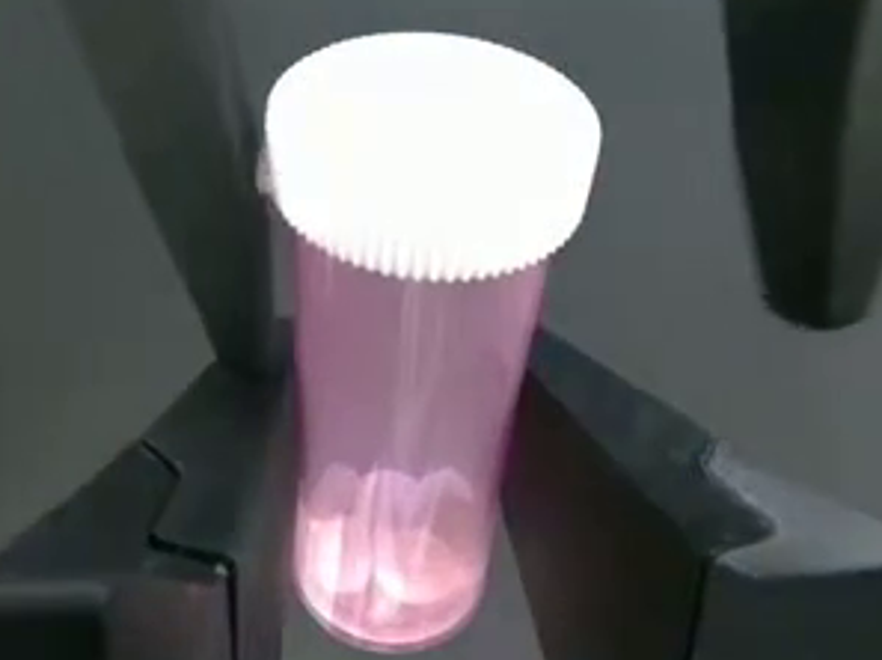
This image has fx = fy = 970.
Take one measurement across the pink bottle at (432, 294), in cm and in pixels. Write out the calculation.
Real size ≈ 5.9 cm
Opposite edges: (432, 34), (432, 643)
Size in the image = 643 - 34 = 609 px
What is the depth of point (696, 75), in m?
0.332
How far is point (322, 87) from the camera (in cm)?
8.1
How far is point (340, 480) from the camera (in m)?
0.087
